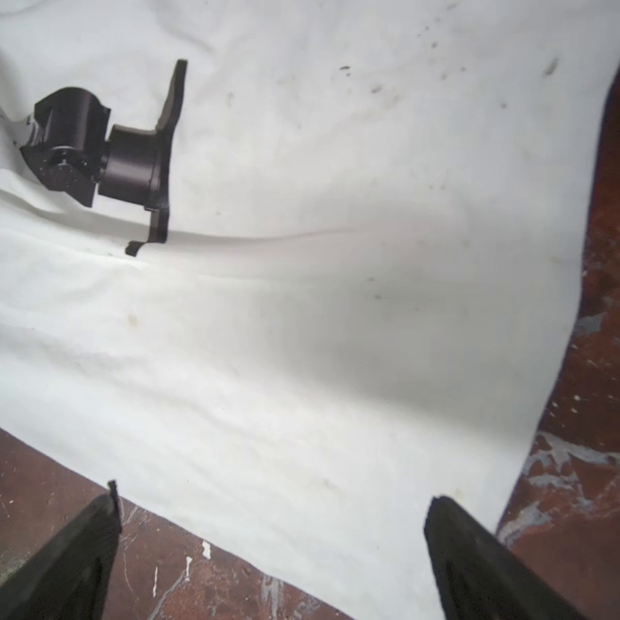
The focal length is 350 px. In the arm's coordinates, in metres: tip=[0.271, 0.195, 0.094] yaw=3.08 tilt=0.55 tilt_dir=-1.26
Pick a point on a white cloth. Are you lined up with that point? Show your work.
White cloth: at (299, 373)
Going straight down, the gripper lands at: (301, 426)
Gap right in the image ~ -0.001 m
Gap up in the image ~ 0.025 m
Image right, in the arm's axes = (cos(yaw), sin(yaw)) = (cos(3.08), sin(3.08)) = (-0.998, 0.062)
Image up, in the arm's axes = (-sin(yaw), cos(yaw)) = (-0.062, -0.998)
Move = gap right * image right + gap up * image up = -0.001 * (-0.998, 0.062) + 0.025 * (-0.062, -0.998) = (-0.001, -0.025) m
New position = tip + move = (0.271, 0.195) + (-0.001, -0.025) = (0.270, 0.170) m
Distance to move = sqrt((-0.001)**2 + (-0.025)**2) = 0.025 m
Lined up (within 0.02 m)? 0.025 >= 0.02, so no
